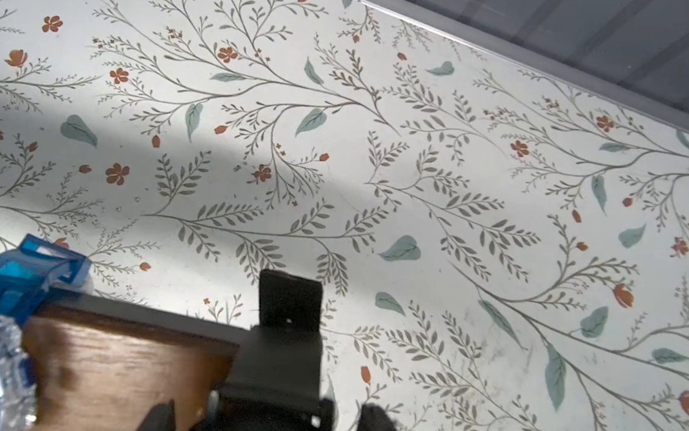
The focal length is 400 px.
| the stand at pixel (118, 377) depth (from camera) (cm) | 10.5 |
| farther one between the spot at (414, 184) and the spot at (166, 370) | spot at (414, 184) |
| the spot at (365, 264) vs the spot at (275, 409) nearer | spot at (275, 409) |
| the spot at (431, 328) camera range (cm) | 30.3 |
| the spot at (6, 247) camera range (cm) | 23.2 |
